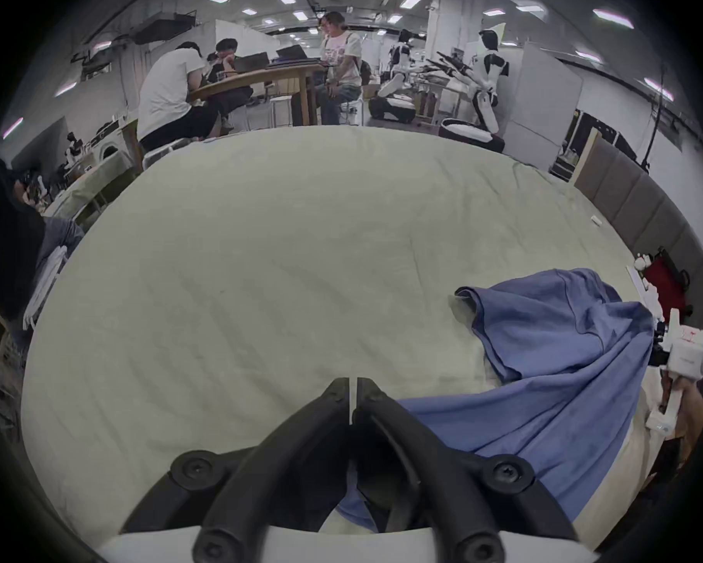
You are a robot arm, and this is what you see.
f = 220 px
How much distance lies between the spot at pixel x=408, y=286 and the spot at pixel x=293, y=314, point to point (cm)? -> 12.0 cm
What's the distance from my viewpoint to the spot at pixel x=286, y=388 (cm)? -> 15.7 cm
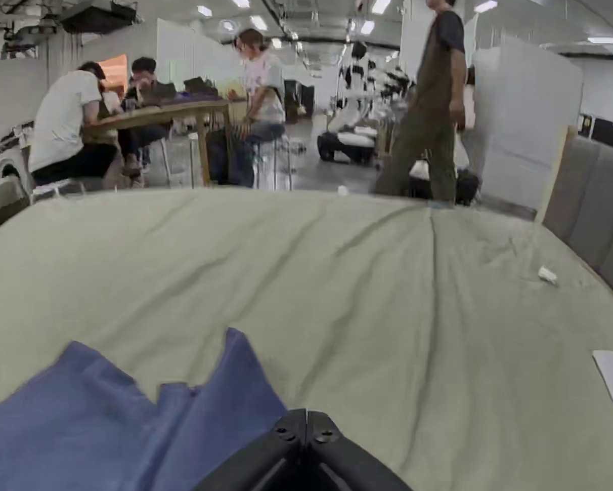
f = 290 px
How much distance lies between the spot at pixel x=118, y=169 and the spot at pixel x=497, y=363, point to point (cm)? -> 219.2 cm
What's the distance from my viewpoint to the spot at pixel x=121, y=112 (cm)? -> 192.8 cm
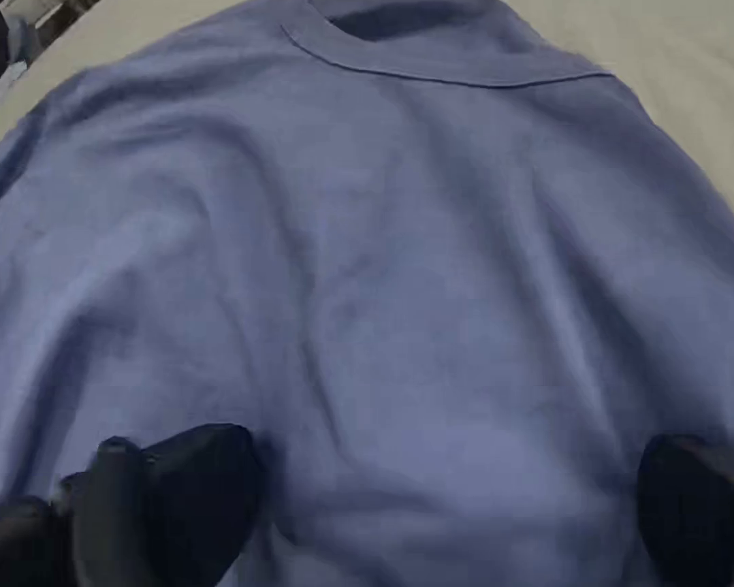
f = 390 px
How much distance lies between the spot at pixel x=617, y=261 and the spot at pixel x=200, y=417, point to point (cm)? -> 18.4 cm
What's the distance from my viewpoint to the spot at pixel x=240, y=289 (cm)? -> 16.7 cm
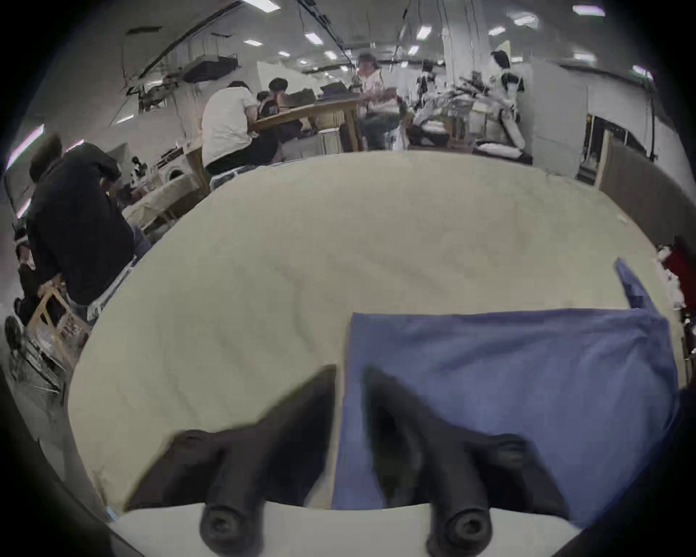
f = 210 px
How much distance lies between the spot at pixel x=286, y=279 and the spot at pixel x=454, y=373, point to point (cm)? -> 21.3 cm
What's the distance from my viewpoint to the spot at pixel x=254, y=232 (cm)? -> 36.3 cm
